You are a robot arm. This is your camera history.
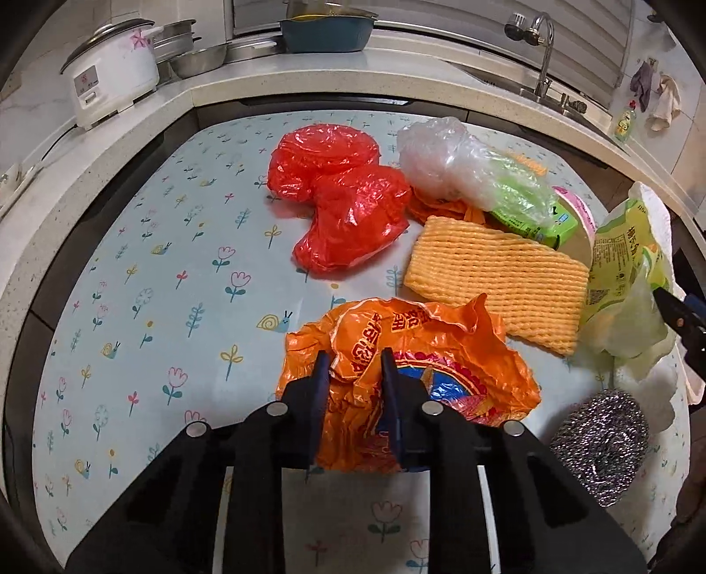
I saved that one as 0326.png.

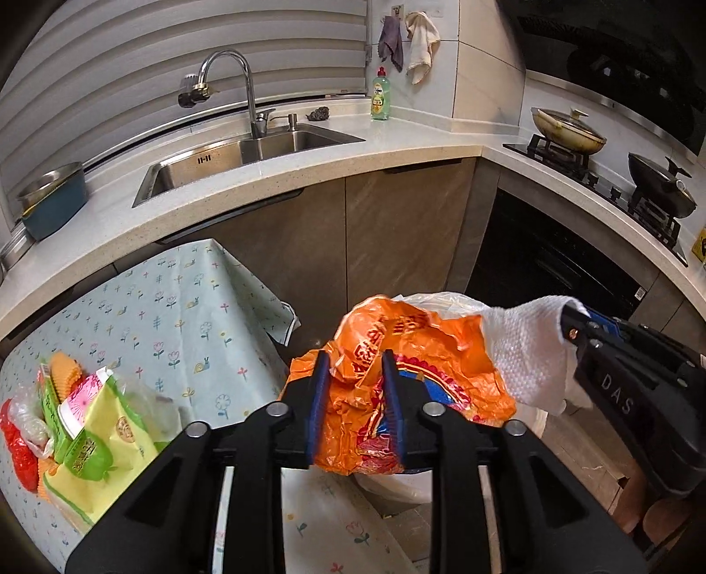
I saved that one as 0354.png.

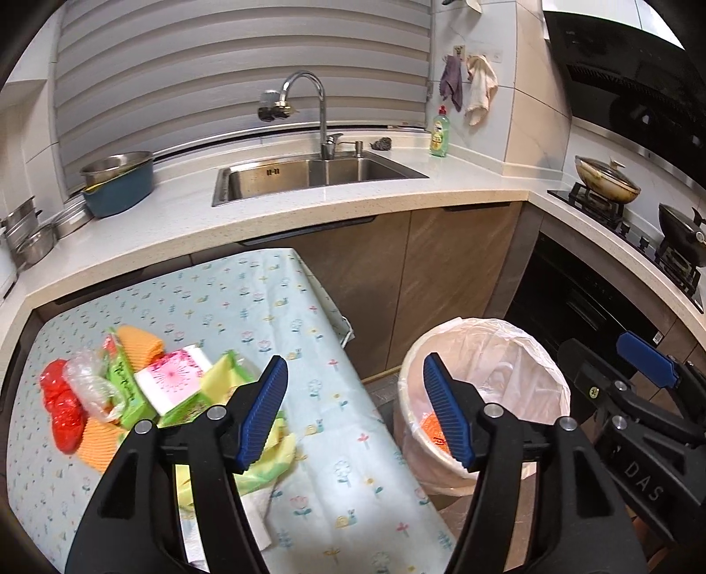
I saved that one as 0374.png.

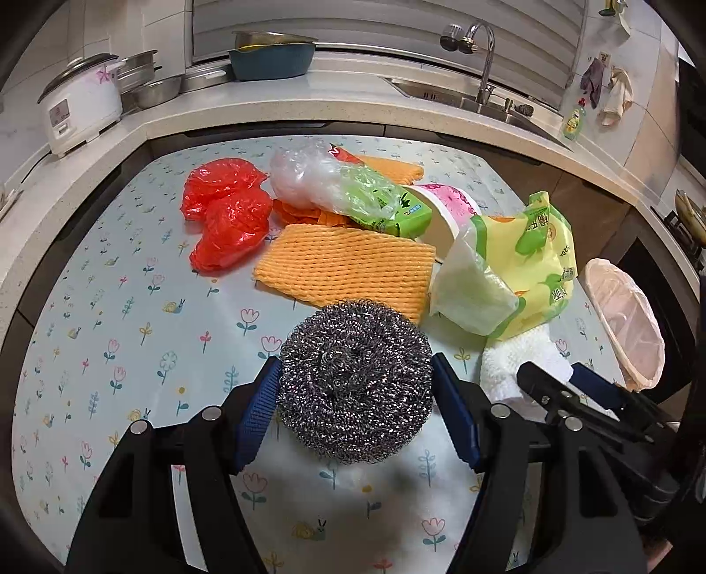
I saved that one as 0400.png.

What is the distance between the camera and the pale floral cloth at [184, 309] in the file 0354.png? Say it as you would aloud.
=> Twenty-nine centimetres.
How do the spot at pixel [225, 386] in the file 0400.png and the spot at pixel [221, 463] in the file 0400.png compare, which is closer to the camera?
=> The spot at pixel [221, 463] in the file 0400.png.
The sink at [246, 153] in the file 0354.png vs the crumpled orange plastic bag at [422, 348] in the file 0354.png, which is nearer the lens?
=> The crumpled orange plastic bag.
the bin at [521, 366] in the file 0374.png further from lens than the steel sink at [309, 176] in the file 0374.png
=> No.
